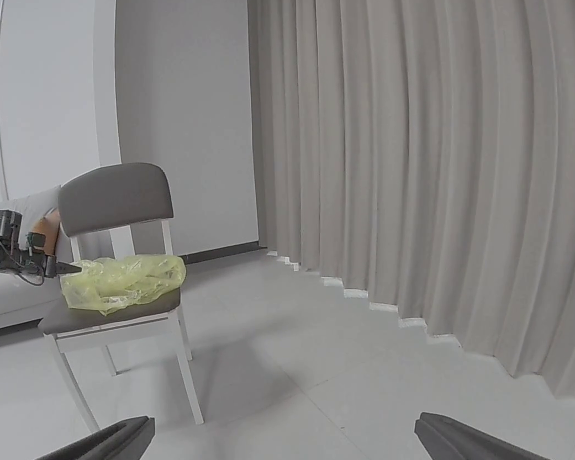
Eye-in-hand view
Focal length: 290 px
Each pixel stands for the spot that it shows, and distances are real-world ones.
A straight line from the spot at column 178, row 116 to the spot at column 178, row 436 would be 221 centimeters long.
Depth-wise, of the spot at column 72, row 234 and the spot at column 178, row 116, the nearer is the spot at column 72, row 234.
The estimated depth of the spot at column 54, row 246 from the camera is 122 centimeters.
In this image, the depth of the spot at column 279, row 171 is roughly 219 centimeters.
The spot at column 272, row 143 lies at roughly 224 centimeters from the camera.
Of the two, the spot at column 180, row 153 and the spot at column 178, row 436, the one nearest the camera is the spot at column 178, row 436.
The segment joining the spot at column 72, row 234 and the spot at column 180, row 153 has a length of 154 centimeters.
